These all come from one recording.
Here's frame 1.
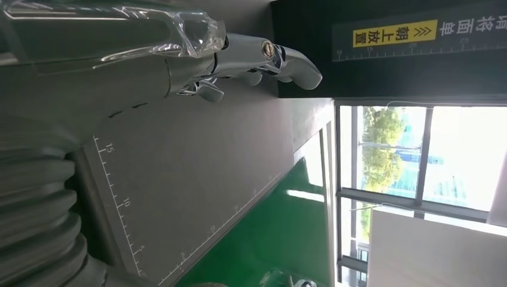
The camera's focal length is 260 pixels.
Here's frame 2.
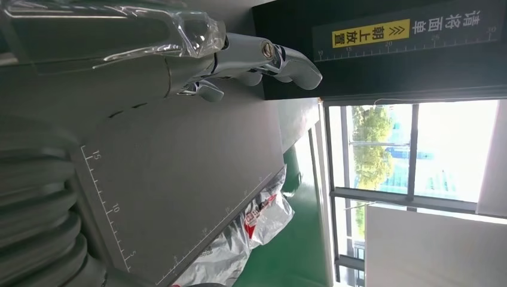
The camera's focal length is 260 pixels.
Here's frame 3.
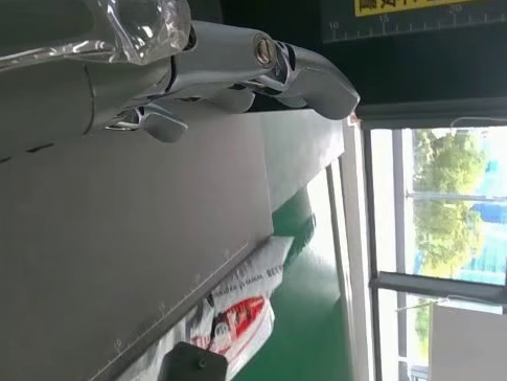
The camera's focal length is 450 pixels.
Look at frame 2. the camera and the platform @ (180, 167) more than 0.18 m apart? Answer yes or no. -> yes
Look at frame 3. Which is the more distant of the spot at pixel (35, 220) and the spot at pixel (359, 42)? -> the spot at pixel (359, 42)
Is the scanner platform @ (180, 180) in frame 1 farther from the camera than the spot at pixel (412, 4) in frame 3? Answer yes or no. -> no
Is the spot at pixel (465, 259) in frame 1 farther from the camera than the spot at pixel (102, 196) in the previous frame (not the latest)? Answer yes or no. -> yes
